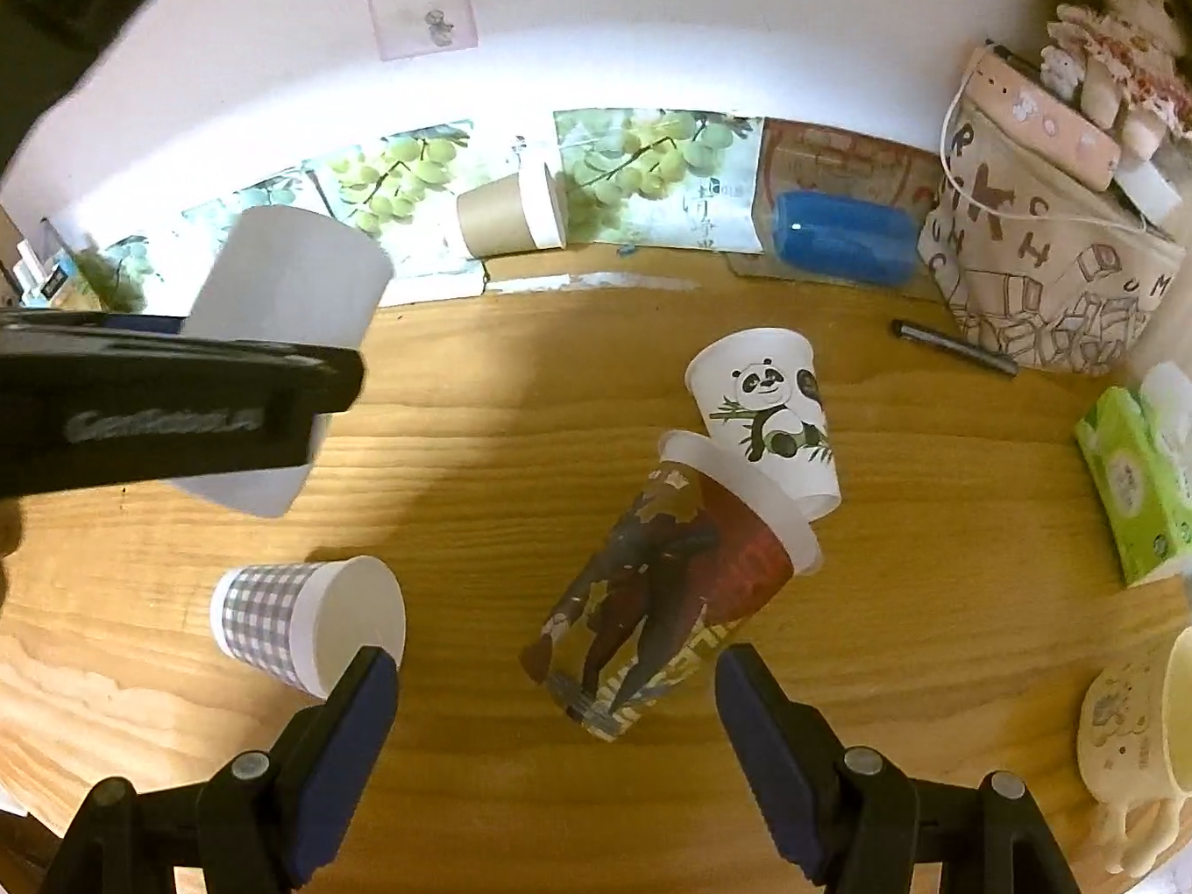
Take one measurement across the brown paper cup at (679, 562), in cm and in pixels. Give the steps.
True span ≈ 11.1 cm
Opposite edges: (550, 691), (764, 478)
Span in pixels = √((764 − 550)² + (691 − 478)²) = 302 px
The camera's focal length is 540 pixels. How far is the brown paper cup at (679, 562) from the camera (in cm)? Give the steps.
Distance = focal length × true span / span in pixels = 540 × 11.1 / 302 = 19.8 cm
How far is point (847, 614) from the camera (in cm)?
24.2
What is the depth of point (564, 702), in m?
0.190
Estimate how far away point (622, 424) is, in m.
0.306
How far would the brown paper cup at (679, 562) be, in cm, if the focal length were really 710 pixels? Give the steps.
Distance = focal length × true span / span in pixels = 710 × 11.1 / 302 = 26.1 cm
